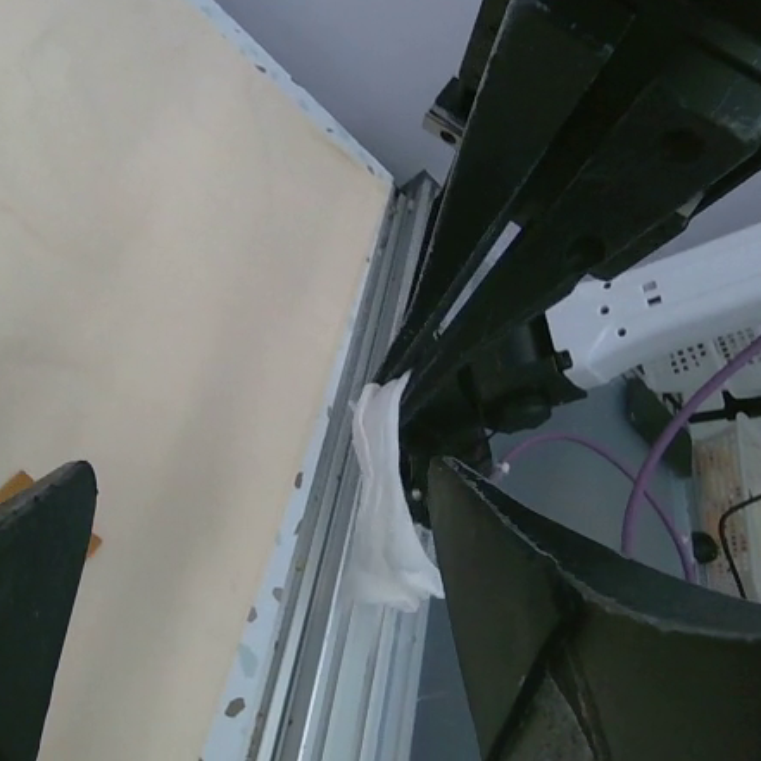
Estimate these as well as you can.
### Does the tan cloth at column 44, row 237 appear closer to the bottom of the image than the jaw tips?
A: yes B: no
B

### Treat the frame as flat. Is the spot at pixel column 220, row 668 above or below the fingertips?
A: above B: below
B

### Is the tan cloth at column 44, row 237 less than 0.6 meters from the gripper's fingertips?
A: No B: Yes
B

